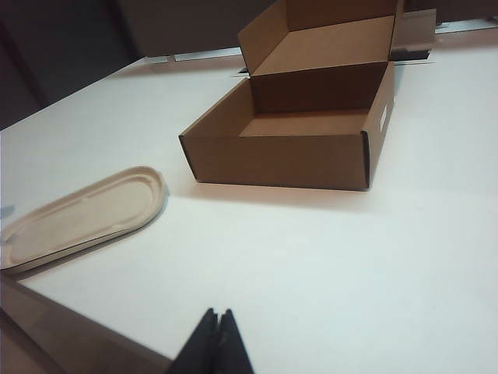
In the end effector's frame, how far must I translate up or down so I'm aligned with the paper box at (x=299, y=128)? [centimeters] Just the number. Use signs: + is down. 10.4
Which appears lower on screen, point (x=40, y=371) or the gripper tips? point (x=40, y=371)
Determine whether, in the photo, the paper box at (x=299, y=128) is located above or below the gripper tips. above
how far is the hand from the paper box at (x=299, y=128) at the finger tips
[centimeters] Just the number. 40.8
